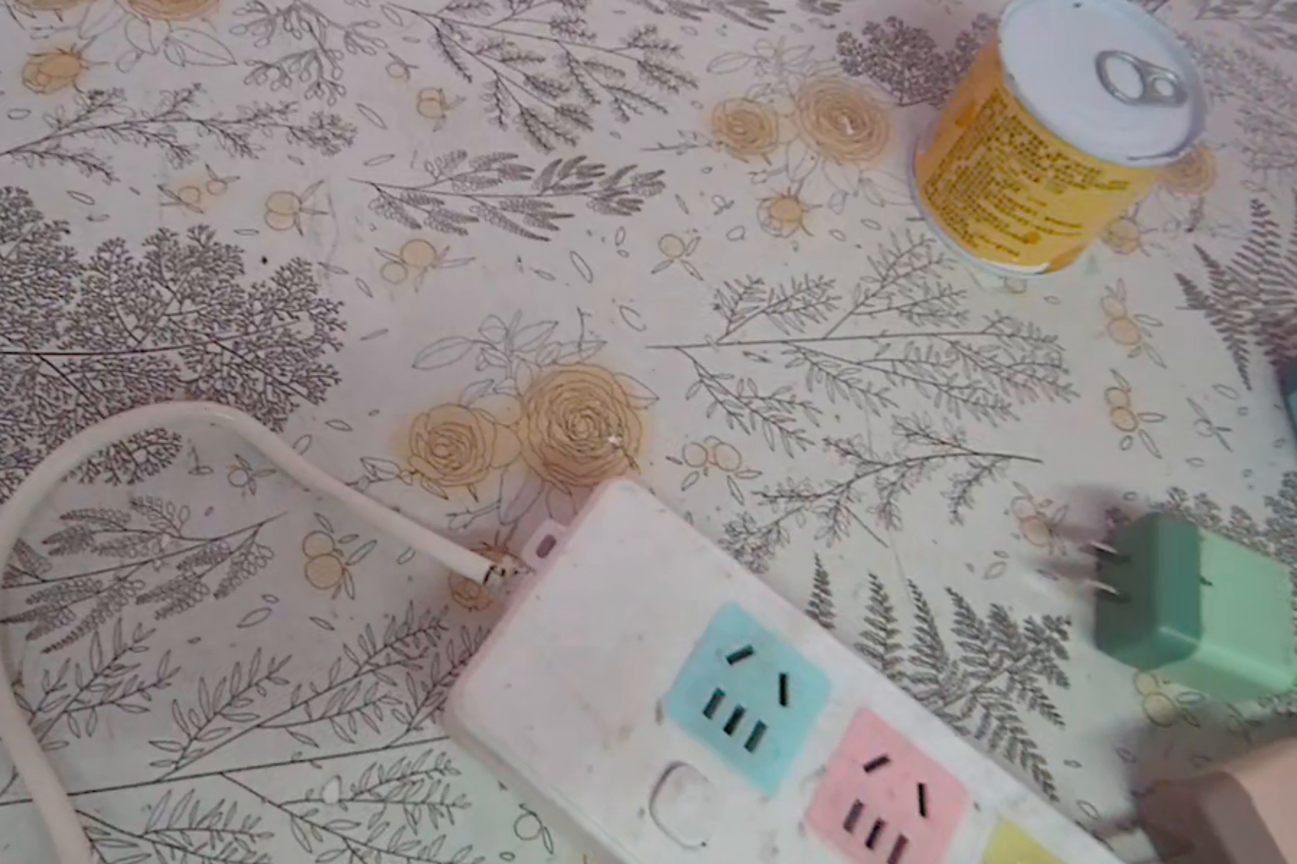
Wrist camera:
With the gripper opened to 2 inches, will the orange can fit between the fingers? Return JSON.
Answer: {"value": false}
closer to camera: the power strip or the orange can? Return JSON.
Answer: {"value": "power strip"}
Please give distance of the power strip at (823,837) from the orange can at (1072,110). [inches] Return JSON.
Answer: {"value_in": 9.1}
